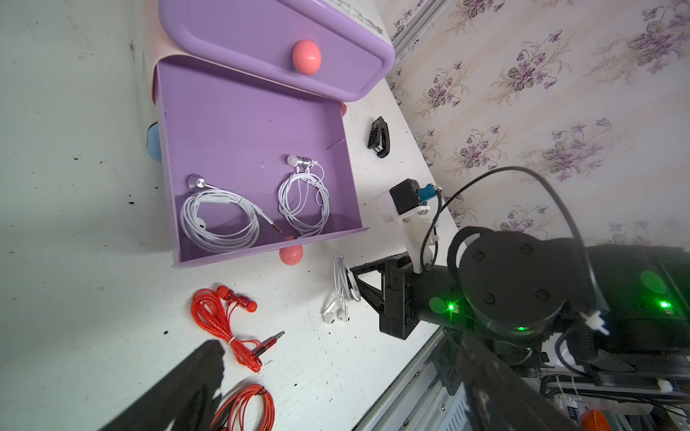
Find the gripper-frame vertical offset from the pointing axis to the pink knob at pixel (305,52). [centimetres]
10.7 cm up
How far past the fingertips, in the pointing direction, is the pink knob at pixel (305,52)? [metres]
0.164 m
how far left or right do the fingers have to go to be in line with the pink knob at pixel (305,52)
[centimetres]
2.8 cm left
